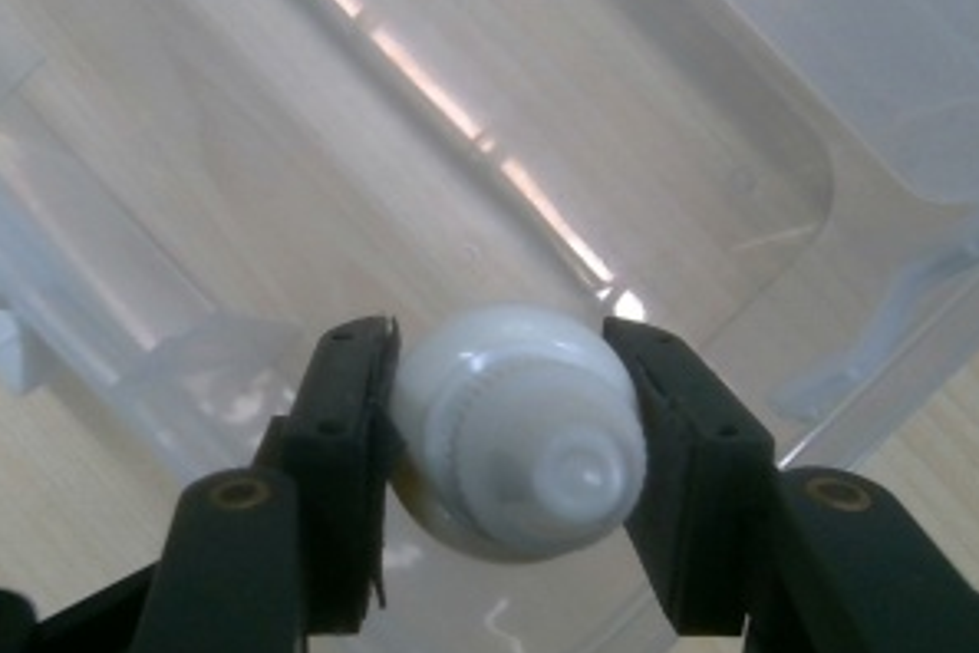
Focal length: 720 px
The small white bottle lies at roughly 7.5 centimetres from the camera.
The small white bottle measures 2.7 centimetres across.
